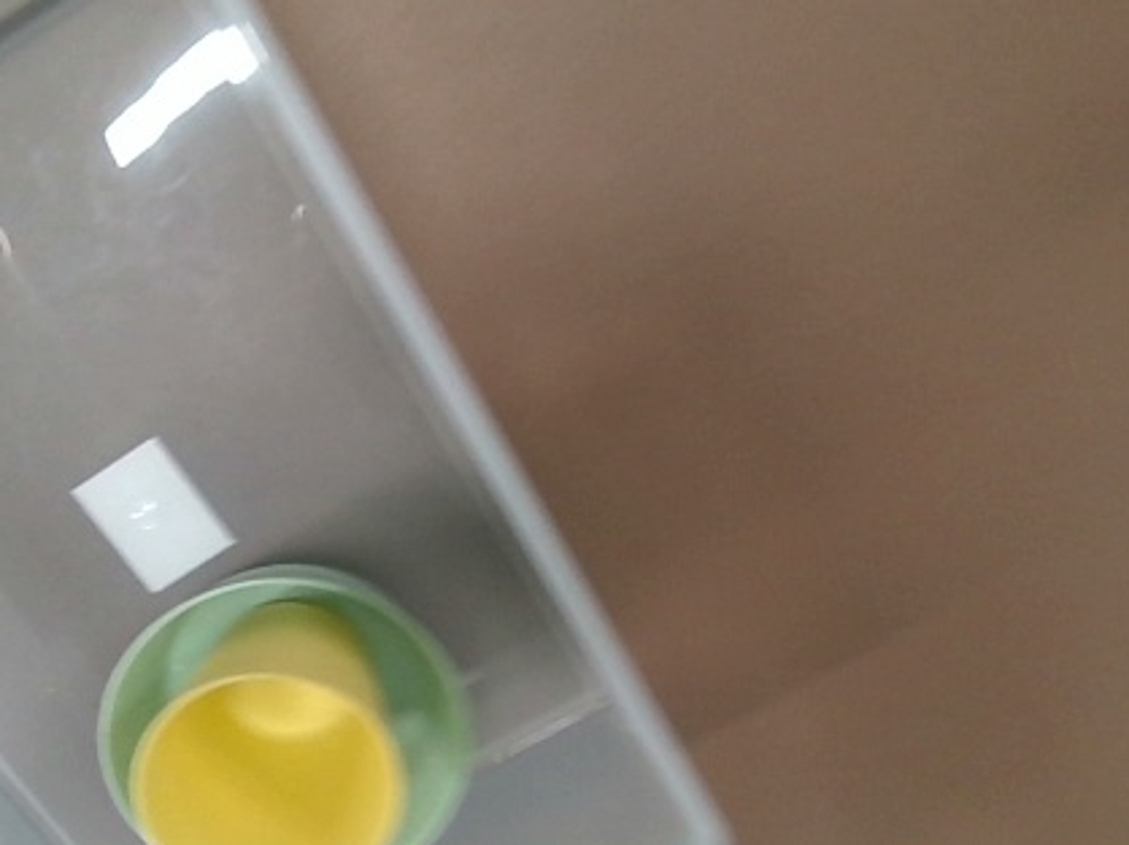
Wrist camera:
Prompt: In the image, to move the cup to the small white label, is the direction down or up?
Response: up

Prompt: Is the width of the small white label greater than 8 centimeters?
Response: nope

